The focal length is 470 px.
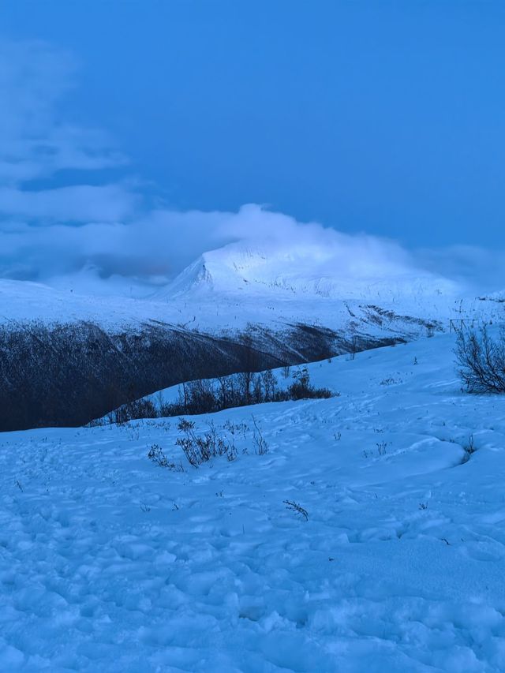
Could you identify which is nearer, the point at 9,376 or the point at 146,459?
the point at 146,459

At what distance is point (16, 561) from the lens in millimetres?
5750

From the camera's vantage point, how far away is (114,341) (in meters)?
73.7

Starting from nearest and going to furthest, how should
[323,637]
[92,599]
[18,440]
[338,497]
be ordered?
[323,637]
[92,599]
[338,497]
[18,440]

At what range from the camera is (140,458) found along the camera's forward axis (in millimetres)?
11758

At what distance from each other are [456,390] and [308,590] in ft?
52.6

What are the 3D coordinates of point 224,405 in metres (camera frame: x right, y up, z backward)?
(-1.61, -3.98, -26.70)

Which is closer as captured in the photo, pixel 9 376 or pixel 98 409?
pixel 98 409

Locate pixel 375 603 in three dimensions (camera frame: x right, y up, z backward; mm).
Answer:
(1051, -2285, -3990)

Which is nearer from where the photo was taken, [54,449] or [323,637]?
[323,637]

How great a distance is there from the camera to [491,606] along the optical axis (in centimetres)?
379

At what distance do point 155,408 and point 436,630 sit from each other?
27.6m

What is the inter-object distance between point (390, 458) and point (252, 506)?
130 inches

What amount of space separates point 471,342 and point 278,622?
1836cm

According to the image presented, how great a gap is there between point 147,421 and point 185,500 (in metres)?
11.6

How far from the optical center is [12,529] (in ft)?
23.3

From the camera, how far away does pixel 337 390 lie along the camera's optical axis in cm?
2631

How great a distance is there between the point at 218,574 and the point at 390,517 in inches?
94.1

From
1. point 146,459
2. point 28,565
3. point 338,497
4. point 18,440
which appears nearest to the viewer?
point 28,565

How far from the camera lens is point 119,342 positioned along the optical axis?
73.5 m

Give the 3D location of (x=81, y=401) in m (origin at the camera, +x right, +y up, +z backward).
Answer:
(-20.21, -7.65, -55.09)

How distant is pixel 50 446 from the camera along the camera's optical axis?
15039mm

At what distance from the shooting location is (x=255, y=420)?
15609 millimetres
